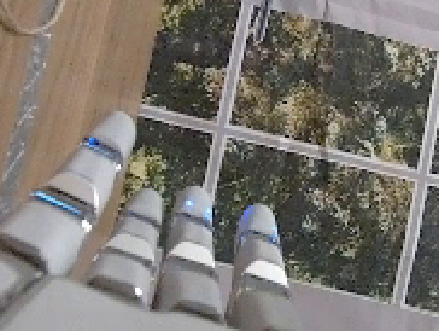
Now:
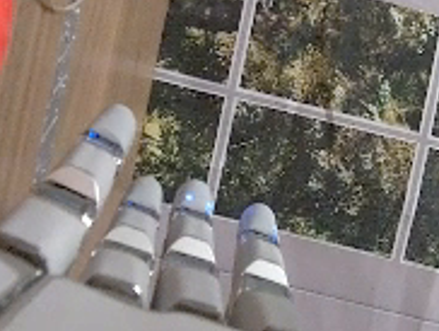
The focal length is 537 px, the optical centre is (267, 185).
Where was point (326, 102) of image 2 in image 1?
[320, 139]
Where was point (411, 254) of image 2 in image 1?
[412, 299]
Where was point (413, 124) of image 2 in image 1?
[411, 161]
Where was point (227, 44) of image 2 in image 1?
[217, 80]
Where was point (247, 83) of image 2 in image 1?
[237, 119]
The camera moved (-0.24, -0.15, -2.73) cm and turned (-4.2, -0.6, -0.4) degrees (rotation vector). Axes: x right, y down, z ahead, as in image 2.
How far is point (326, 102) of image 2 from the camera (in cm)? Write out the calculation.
In image 1: (320, 139)
Lens distortion: small, but non-square pixels can throw off triangulation
Depth ≈ 54.2 cm
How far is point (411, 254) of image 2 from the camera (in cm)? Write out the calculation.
In image 1: (412, 299)
Lens distortion: small, but non-square pixels can throw off triangulation
Depth ≈ 54.9 cm
